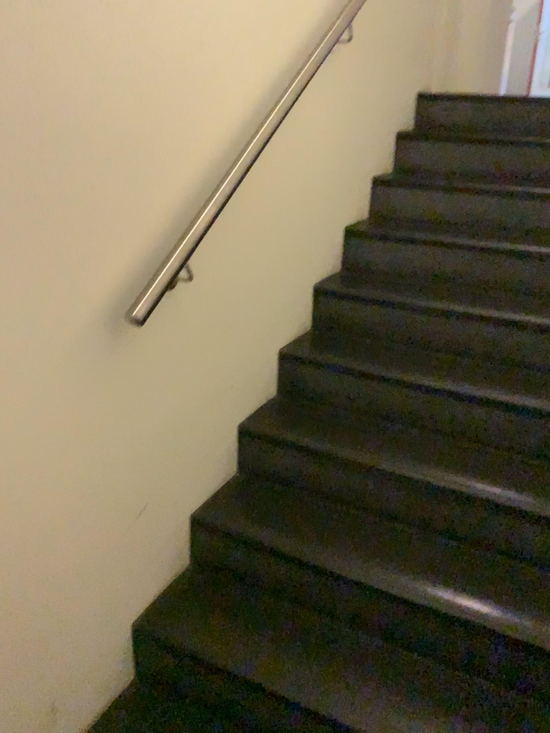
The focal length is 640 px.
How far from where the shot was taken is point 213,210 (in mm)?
1540

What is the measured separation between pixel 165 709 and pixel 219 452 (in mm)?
679

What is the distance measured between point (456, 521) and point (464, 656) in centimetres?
35

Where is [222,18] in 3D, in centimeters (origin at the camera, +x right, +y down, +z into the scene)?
(-12, -79, 143)

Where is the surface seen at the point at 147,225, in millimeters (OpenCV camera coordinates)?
(-272, -302, 1351)

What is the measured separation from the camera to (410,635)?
159 cm

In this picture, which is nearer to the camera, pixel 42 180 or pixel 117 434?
pixel 42 180

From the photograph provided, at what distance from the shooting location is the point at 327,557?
1678mm

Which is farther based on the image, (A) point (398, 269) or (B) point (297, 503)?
(A) point (398, 269)

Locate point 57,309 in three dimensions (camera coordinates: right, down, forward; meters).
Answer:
(-0.40, -0.11, 1.18)

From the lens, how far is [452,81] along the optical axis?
308 centimetres

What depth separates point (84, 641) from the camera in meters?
1.48

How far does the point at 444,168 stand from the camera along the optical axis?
8.59ft

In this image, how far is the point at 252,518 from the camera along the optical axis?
1.78 meters

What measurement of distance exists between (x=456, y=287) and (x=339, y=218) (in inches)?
19.7

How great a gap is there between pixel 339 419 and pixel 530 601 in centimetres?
75

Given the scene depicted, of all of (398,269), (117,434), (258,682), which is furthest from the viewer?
(398,269)

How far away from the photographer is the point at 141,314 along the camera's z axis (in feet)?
4.39

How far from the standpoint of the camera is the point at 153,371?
149 centimetres

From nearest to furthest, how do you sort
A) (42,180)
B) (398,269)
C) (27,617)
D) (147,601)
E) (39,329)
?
(42,180) → (39,329) → (27,617) → (147,601) → (398,269)

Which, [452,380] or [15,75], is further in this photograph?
[452,380]

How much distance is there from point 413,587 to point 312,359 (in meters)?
0.82

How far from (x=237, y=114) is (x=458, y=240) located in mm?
1104
